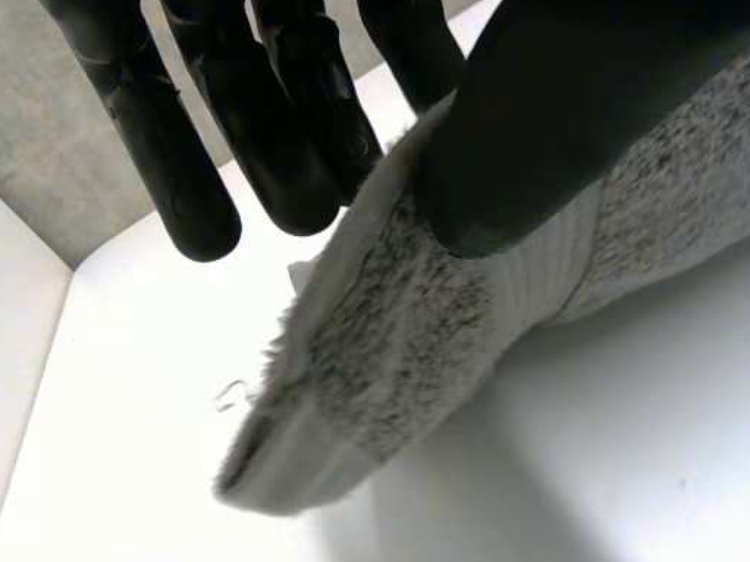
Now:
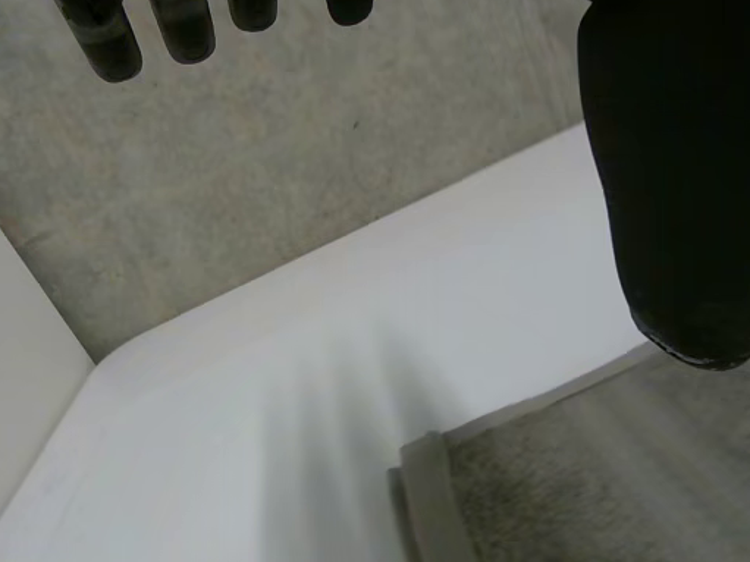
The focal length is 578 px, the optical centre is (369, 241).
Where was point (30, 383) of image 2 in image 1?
[33, 284]
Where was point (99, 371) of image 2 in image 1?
[79, 274]
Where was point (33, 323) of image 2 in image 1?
[21, 243]
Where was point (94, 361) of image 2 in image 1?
[72, 269]
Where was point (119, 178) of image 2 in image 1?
[65, 121]
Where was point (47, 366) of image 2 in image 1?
[41, 272]
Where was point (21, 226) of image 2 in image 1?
out of view
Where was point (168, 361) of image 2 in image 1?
[134, 254]
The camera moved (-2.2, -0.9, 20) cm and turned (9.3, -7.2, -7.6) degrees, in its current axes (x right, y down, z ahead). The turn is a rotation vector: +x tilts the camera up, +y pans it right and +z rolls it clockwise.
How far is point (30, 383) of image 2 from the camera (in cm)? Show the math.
In image 1: (33, 284)
Lens distortion: small
Without the rotation = (33, 284) rotated by (-9.3, 7.2, 7.6) degrees = (110, 336)
Parallax in x = 110 - 30 = 80 px
Pixels from centre = 110 - 369 = -259 px
Depth = (focal length * move right - pixels from centre * move ahead) / parallax = (578 * (-2.2) - (-259) * 20) / 80 = (-1271.6 - (-5180)) / 80 = 3908.4 / 80 = 48.9 cm
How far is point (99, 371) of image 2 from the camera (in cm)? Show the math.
In image 1: (79, 274)
Lens distortion: small
Without the rotation = (79, 274) rotated by (-9.3, 7.2, 7.6) degrees = (153, 332)
Parallax in x = 153 - 99 = 54 px
Pixels from centre = 153 - 369 = -216 px
Depth = (focal length * move right - pixels from centre * move ahead) / parallax = (578 * (-2.2) - (-216) * 20) / 54 = (-1271.6 - (-4320)) / 54 = 3048.4 / 54 = 56.5 cm
